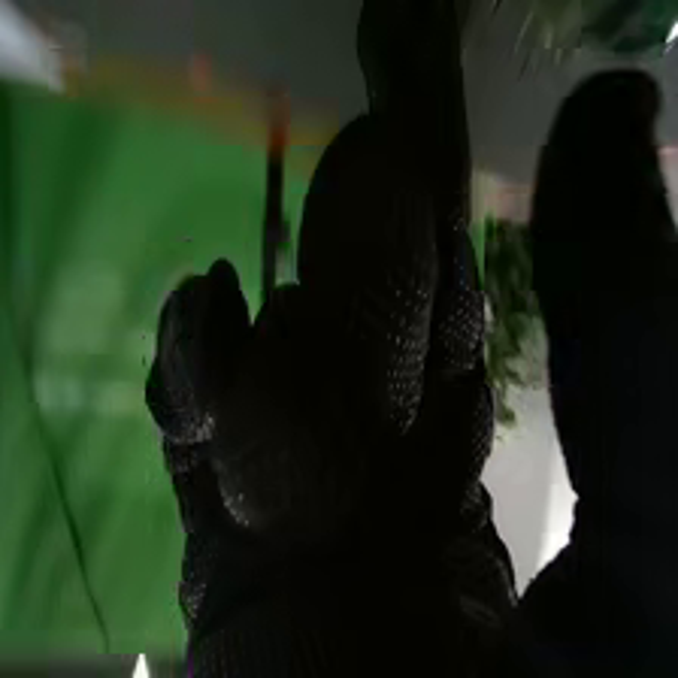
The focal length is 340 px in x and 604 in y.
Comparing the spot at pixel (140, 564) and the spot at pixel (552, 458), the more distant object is the spot at pixel (552, 458).
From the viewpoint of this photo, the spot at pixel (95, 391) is 46.8 inches away.
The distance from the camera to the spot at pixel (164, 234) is 47.1 inches.
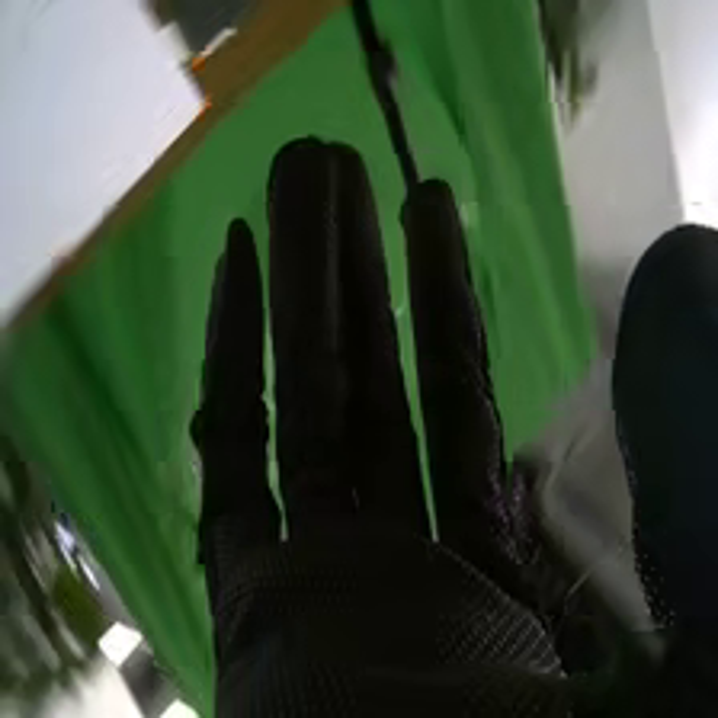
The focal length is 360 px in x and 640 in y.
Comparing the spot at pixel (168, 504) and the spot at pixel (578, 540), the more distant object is the spot at pixel (578, 540).
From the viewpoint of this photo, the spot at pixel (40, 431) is 44.8 inches away.
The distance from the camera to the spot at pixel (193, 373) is 49.4 inches.
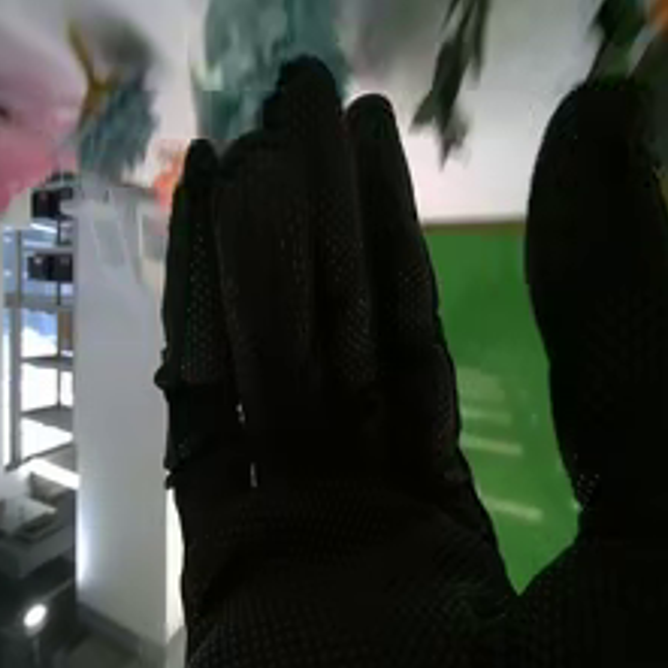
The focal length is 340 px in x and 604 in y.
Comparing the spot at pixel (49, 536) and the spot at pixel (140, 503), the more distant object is the spot at pixel (49, 536).
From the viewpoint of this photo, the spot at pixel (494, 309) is 44.2 inches away.
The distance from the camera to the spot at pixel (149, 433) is 106.6 inches.
